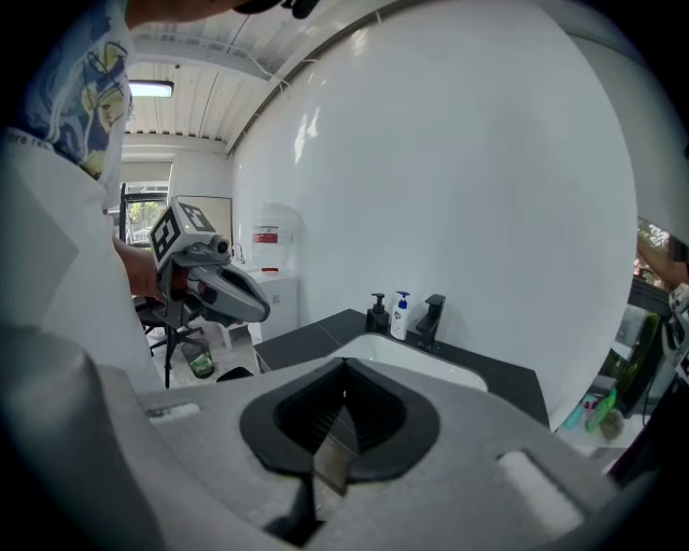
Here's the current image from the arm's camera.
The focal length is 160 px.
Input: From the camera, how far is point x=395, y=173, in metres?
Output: Approximately 0.550 metres.
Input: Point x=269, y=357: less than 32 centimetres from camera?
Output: No.
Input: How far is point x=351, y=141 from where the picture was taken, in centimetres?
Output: Approximately 64.9 centimetres.
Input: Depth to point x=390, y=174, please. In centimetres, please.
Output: Approximately 56.4 centimetres.
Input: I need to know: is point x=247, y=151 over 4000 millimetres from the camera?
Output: No.
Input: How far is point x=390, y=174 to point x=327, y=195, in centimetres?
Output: Approximately 35.0 centimetres.
